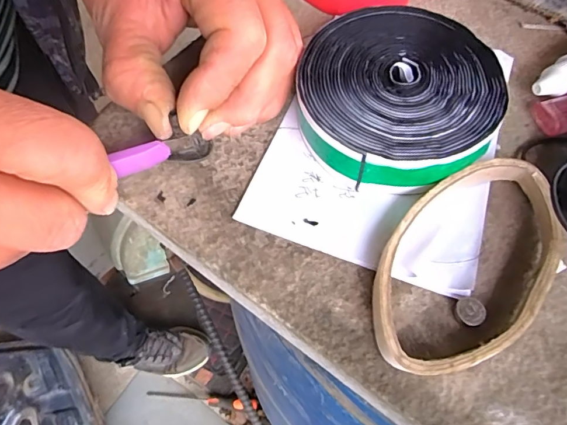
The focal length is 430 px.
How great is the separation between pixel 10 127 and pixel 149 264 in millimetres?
931

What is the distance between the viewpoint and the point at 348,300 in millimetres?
175

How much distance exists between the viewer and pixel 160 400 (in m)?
1.04

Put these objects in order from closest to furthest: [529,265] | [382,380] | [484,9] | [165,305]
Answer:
[382,380]
[529,265]
[484,9]
[165,305]

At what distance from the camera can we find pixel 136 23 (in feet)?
0.64

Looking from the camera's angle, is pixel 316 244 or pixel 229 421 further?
pixel 229 421

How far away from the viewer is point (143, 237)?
934mm

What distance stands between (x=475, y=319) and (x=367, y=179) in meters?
0.07

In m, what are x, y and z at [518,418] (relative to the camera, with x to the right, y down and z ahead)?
(0.085, 0.074, 0.152)

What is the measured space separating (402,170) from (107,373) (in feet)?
3.62

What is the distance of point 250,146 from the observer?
0.21 meters

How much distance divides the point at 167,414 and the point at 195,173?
3.222ft

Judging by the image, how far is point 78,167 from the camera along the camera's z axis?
0.499 feet

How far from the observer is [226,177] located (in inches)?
8.10

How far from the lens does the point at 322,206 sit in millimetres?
196

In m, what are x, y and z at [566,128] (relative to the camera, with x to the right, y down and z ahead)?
(0.138, -0.041, 0.206)

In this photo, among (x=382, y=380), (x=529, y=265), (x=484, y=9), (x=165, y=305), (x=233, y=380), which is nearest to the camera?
(x=382, y=380)

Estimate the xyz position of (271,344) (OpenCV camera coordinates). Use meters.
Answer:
(-0.008, 0.090, 0.295)

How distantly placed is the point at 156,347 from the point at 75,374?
0.18 metres

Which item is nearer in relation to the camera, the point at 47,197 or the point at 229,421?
the point at 47,197

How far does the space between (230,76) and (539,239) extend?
0.493 ft

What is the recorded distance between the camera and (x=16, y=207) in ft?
0.50
